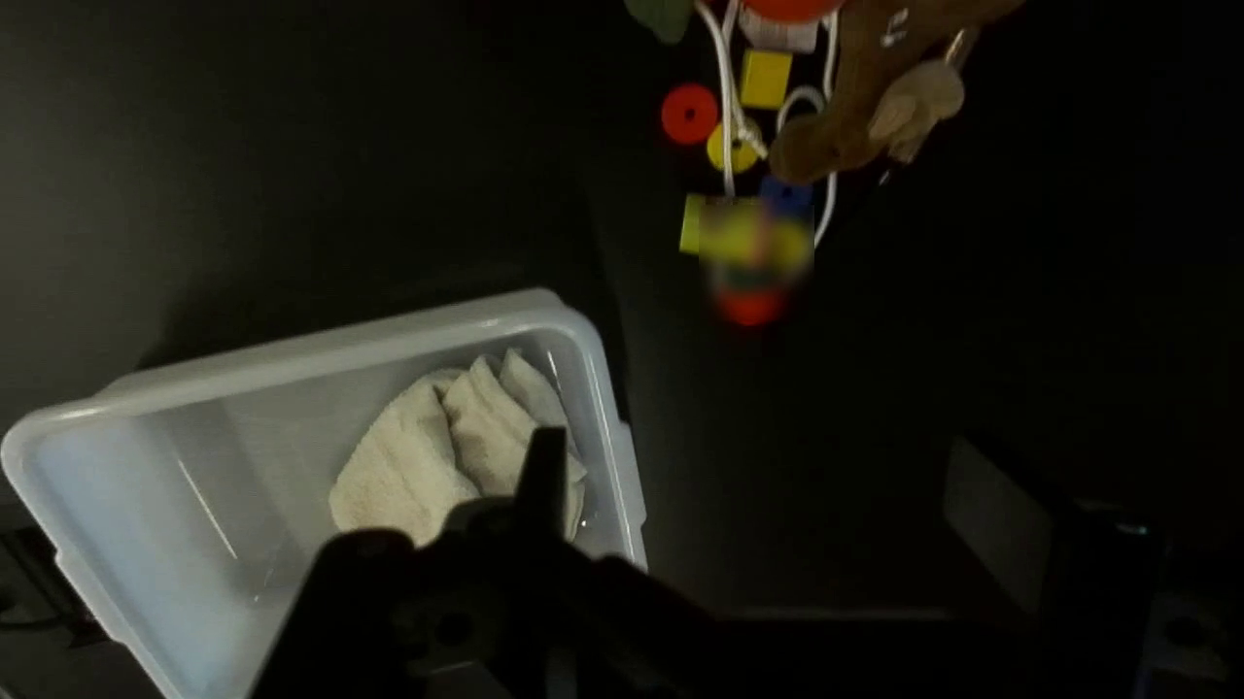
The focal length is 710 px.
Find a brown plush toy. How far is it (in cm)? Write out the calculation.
Position in the image: (891, 30)
Opposite edges: (840, 52), (947, 117)
Size in pixels = √((947 - 840)² + (117 - 52)²) = 125 px
True size ≈ 7.9 cm
Depth = focal length · true size / size in pixels = 710 · 7.9 / 125 = 44.9 cm
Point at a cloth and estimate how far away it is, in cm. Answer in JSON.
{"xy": [438, 454], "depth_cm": 46.3}
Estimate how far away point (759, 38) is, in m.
0.44
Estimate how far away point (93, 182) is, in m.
0.44
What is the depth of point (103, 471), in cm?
47.3
